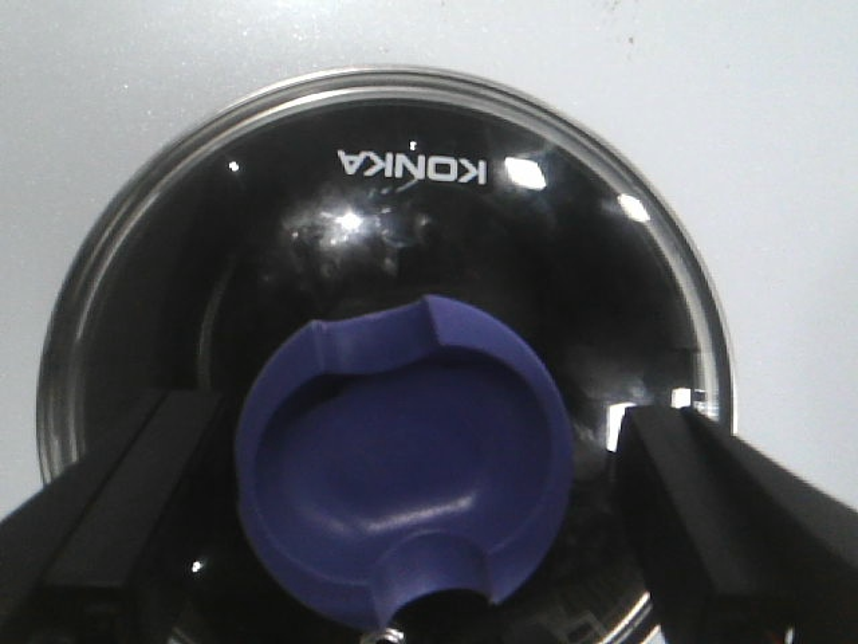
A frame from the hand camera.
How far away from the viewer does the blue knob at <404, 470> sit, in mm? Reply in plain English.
The range from the camera to the blue knob at <404, 470> is 120 mm.

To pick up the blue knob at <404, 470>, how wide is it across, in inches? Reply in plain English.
The true width of the blue knob at <404, 470> is 2.3 in.

